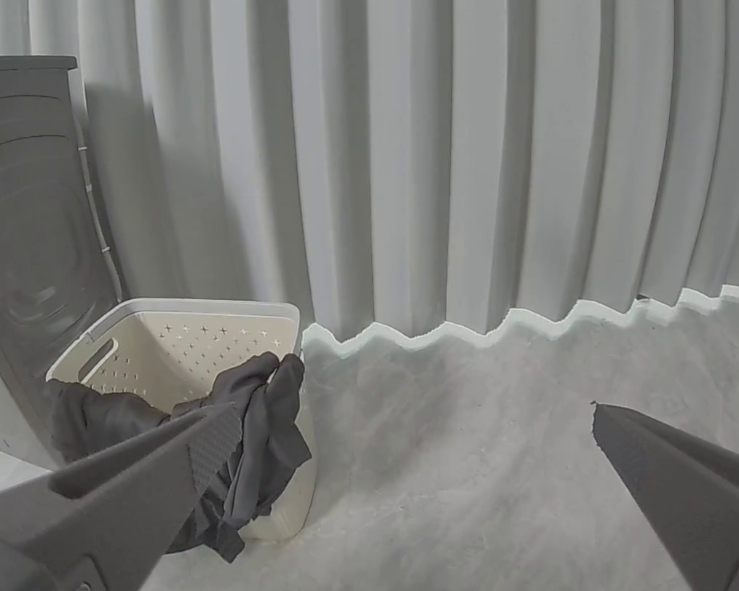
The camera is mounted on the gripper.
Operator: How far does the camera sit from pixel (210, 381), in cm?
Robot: 74.9
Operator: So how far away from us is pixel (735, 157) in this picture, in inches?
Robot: 30.7
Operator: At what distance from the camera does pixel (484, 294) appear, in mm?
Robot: 996
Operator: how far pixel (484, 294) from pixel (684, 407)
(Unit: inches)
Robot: 23.2
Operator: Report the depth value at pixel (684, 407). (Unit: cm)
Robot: 73.1
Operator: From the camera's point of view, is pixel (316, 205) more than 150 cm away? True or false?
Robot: false
